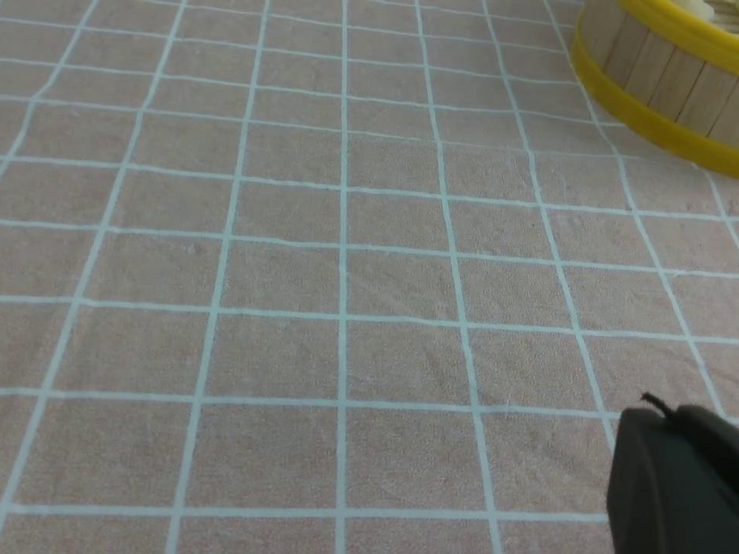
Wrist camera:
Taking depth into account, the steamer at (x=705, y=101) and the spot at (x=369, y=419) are 0.251m apart.
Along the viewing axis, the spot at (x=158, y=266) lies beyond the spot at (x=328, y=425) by 0.041m.
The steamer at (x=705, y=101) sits 0.355m from the camera.
